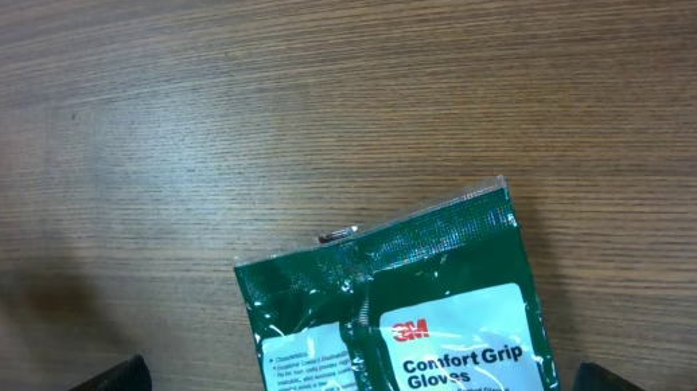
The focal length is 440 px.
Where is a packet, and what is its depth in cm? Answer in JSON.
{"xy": [408, 367], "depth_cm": 18.5}
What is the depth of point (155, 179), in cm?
24.9
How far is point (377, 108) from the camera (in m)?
0.221
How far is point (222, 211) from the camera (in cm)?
23.7
